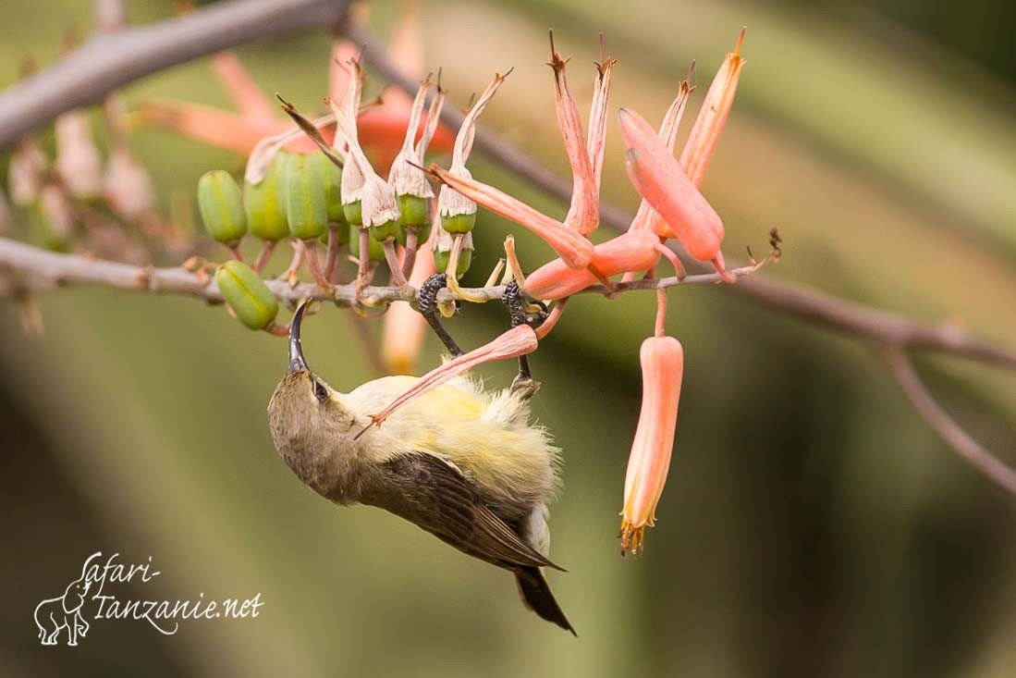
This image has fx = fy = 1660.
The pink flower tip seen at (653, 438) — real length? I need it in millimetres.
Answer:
37 millimetres
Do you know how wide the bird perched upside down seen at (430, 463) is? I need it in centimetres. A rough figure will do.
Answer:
3 centimetres
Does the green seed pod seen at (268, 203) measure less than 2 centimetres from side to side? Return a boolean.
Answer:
True
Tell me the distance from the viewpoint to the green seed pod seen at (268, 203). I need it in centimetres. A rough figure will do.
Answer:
32 centimetres
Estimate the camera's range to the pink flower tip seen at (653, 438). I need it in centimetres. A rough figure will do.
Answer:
28 centimetres
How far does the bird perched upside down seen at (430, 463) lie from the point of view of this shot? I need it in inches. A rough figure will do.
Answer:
15 inches
